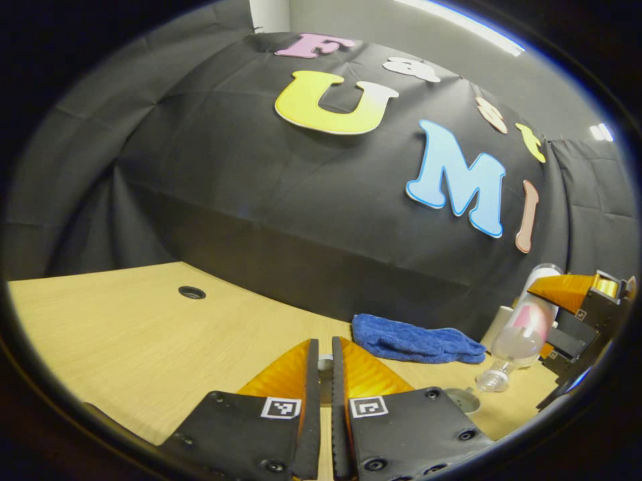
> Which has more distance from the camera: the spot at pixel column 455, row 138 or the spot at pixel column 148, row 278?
spot at pixel column 455, row 138
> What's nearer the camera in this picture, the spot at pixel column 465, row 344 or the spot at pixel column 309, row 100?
spot at pixel column 465, row 344
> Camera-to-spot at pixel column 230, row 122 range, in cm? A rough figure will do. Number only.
48
